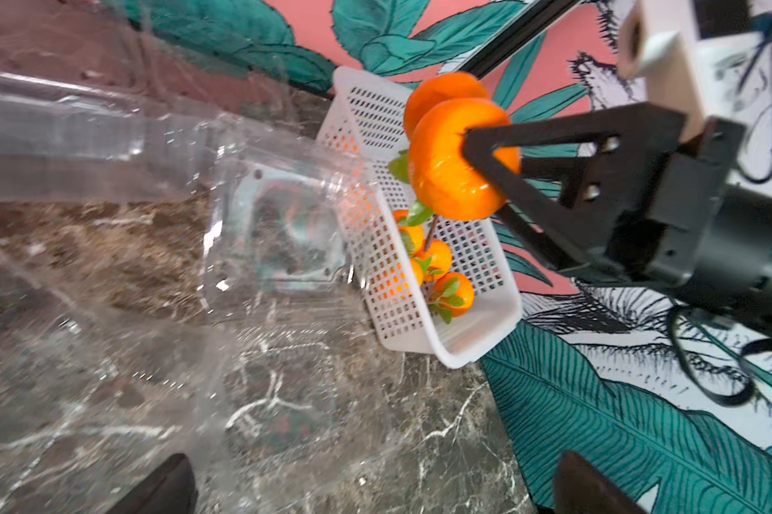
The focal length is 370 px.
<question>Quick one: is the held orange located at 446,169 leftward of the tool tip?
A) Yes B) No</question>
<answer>B</answer>
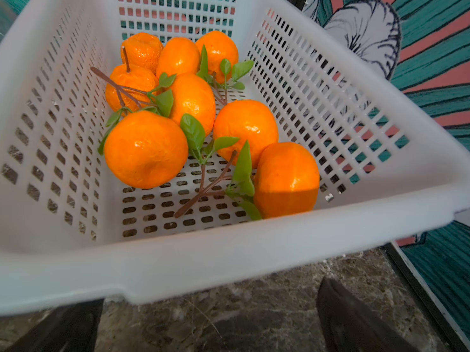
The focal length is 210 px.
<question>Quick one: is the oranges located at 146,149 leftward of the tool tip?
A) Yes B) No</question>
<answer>A</answer>
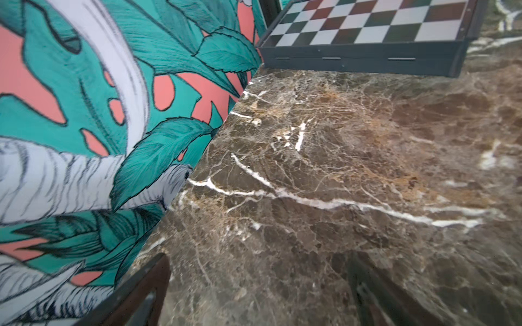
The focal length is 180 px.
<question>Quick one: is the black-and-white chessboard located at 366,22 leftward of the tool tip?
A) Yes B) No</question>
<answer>B</answer>
